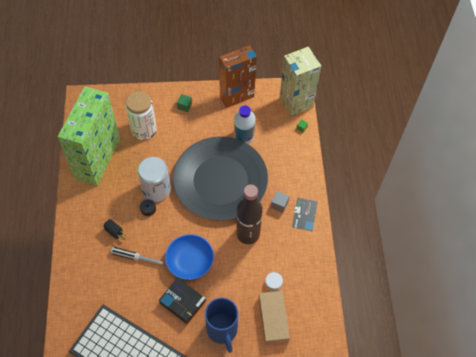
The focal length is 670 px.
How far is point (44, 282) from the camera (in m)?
2.473
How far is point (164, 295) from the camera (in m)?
1.557
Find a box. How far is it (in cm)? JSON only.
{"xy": [90, 135], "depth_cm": 157.9}
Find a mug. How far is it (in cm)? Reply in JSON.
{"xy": [222, 318], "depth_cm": 155.7}
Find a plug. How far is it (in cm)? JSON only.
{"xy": [114, 229], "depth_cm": 162.8}
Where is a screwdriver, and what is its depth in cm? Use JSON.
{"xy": [133, 255], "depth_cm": 161.4}
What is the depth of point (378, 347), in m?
2.372
